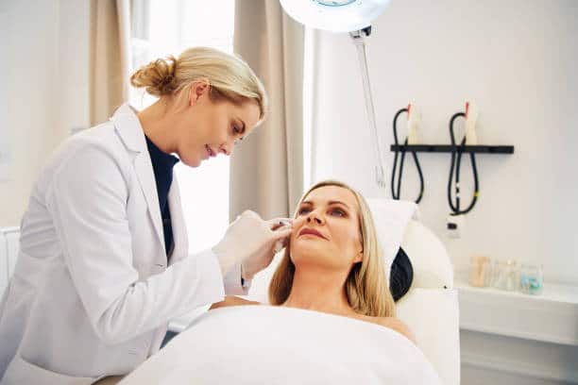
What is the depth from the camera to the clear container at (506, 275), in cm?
183.3
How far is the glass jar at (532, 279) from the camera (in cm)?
175.9
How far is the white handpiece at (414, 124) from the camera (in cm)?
204.7
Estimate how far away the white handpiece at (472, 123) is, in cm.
194.0
